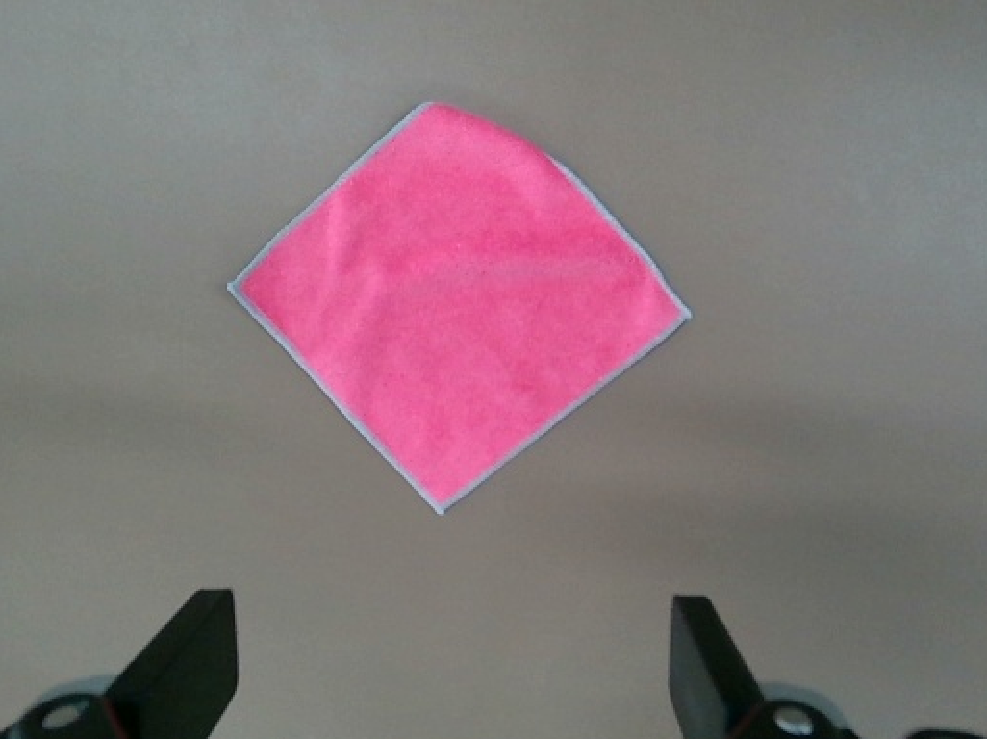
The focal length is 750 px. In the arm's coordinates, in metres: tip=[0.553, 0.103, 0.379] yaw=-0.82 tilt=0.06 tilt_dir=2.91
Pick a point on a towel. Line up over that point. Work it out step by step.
Towel: at (460, 306)
Going straight down, the gripper lands at: (515, 343)
Gap right in the image: about -0.039 m
Gap up in the image: about 0.027 m
Image right, in the arm's axes = (cos(yaw), sin(yaw)) = (cos(-0.82), sin(-0.82)) = (0.682, -0.731)
Image up, in the arm's axes = (-sin(yaw), cos(yaw)) = (0.731, 0.682)
Move = gap right * image right + gap up * image up = -0.039 * (0.682, -0.731) + 0.027 * (0.731, 0.682) = (-0.007, 0.047) m
Goal = tip + move = (0.553, 0.103) + (-0.007, 0.047) = (0.546, 0.150) m
Distance to move = sqrt((-0.007)^2 + 0.047^2) = 0.048 m
Lined up before moving (within 0.02 m)? 0.048 >= 0.02, so no
